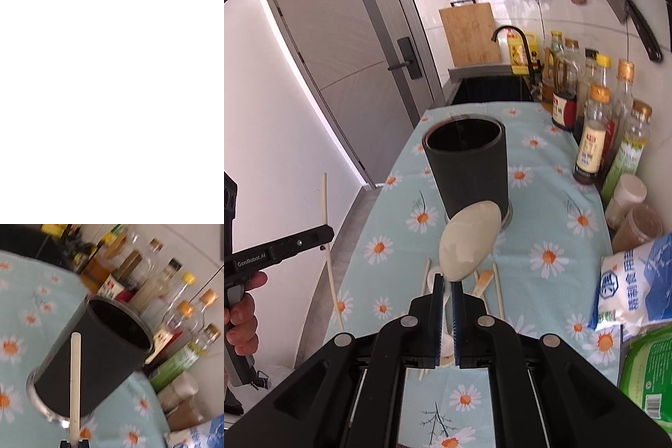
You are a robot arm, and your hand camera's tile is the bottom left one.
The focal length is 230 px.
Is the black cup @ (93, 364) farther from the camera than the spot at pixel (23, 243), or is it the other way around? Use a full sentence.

Measured from the camera, the farther of the black cup @ (93, 364) and the spot at pixel (23, 243) is the spot at pixel (23, 243).

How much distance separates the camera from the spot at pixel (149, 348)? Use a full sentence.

The spot at pixel (149, 348) lies at roughly 0.28 meters from the camera.

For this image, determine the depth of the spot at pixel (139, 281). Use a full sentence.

The distance between the lens and the spot at pixel (139, 281) is 0.63 meters.

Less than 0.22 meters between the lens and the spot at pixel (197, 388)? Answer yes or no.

No.

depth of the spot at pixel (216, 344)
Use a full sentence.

In camera coordinates, the spot at pixel (216, 344) has a depth of 0.49 meters.

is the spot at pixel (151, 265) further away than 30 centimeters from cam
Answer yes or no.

Yes.

